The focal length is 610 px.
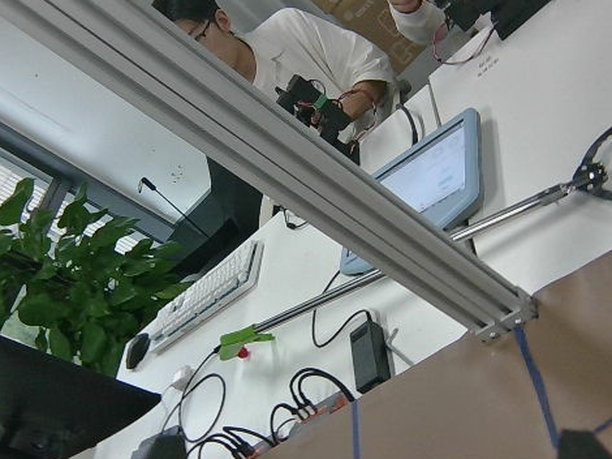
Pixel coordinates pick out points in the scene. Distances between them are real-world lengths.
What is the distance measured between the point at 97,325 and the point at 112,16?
2.70 metres

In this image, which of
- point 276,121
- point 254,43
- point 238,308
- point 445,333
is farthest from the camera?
point 254,43

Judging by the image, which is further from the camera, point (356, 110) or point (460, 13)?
point (356, 110)

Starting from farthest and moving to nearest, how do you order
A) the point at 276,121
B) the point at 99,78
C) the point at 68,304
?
1. the point at 68,304
2. the point at 276,121
3. the point at 99,78

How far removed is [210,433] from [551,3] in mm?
979

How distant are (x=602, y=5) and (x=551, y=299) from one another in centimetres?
54.6

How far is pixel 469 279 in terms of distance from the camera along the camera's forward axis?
571 mm

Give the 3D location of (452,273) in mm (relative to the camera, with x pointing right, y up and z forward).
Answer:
(137, -41, 563)

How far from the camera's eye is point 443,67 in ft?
3.89

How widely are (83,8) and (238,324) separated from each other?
959 mm

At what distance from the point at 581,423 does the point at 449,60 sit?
833mm

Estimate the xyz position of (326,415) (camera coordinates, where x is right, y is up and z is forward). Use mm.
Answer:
(28, -258, 843)

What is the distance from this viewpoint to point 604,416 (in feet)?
1.65

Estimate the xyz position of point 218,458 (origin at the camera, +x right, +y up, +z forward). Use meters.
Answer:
(-0.149, -0.389, 1.038)

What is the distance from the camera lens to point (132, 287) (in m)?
2.98

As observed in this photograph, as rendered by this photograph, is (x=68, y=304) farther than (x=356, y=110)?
Yes

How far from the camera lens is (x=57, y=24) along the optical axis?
40.3 cm

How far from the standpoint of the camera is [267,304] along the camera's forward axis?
123.7 centimetres

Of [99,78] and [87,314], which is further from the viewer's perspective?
[87,314]

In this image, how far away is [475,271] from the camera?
56.5cm

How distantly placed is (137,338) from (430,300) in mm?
1268

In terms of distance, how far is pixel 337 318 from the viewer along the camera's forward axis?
1016mm

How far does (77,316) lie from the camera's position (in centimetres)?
291.1
